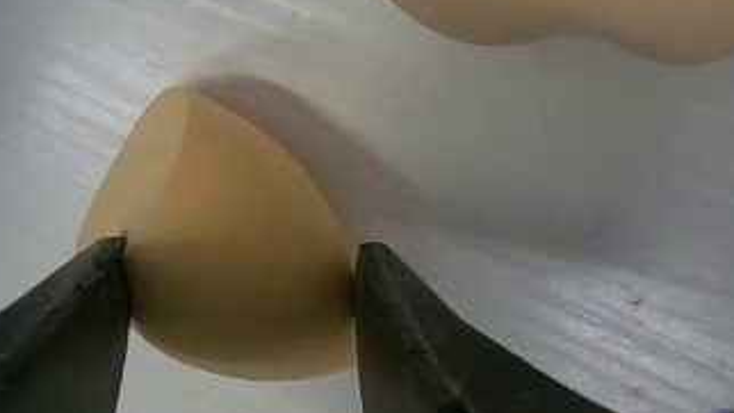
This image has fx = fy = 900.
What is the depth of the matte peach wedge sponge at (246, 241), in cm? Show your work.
Real size: about 3.8 cm
Endpoints: (168, 354), (300, 165)
Size in the image = sqrt((300 - 168)^2 + (354 - 165)^2) = 231 px
Distance = focal length * real size / size in the image = 900 * 3.8 / 231 = 14.8 cm
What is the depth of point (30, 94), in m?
0.18
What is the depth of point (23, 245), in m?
0.19
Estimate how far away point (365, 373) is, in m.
0.13
